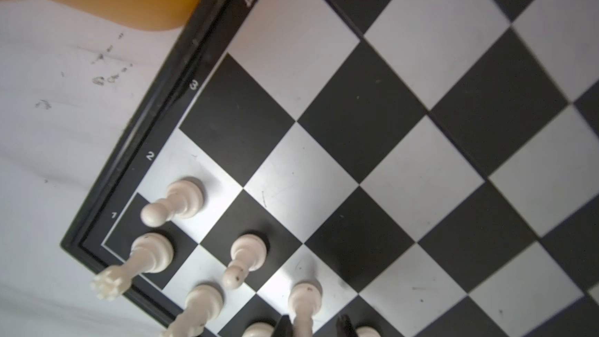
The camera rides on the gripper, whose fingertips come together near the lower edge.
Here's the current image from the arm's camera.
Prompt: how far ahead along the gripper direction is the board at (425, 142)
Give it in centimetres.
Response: 2.9 centimetres

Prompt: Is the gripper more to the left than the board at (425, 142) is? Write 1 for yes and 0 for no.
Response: 1

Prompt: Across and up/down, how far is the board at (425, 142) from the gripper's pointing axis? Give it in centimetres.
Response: right 4.7 centimetres and up 6.4 centimetres

